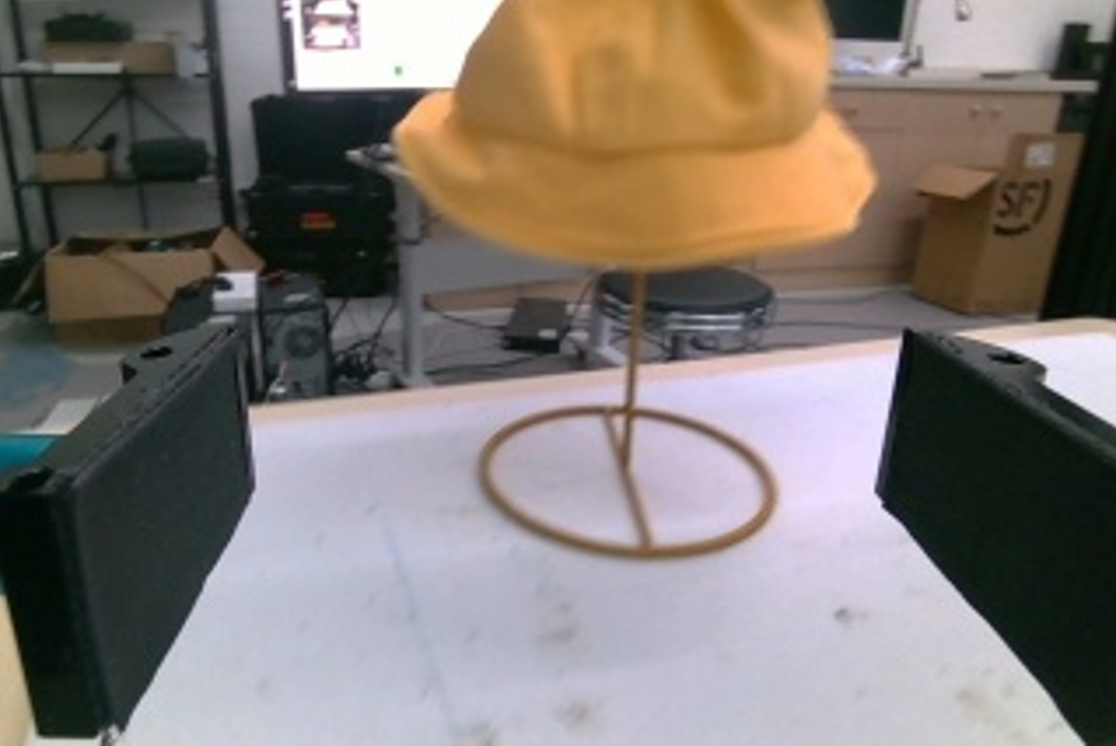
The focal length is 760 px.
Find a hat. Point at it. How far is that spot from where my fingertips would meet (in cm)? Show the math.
Where the fingertips would meet: pixel (554, 375), depth ≈ 11.4 cm
Hat: pixel (631, 141), depth ≈ 28.7 cm
Ahead = object depth - fingertip depth = 28.7 - 11.4 = 17.3 cm
Right of the fingertips ≈ 4.4 cm
Down from the fingertips ≈ -7.7 cm
Straight-line distance = √(ahead² + right² + down²) = √(17.3² + 4.4² + (-7.7)²) = 19.4 cm
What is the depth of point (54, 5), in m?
2.747
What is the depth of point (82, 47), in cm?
269.1
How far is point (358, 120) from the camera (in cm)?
282.5
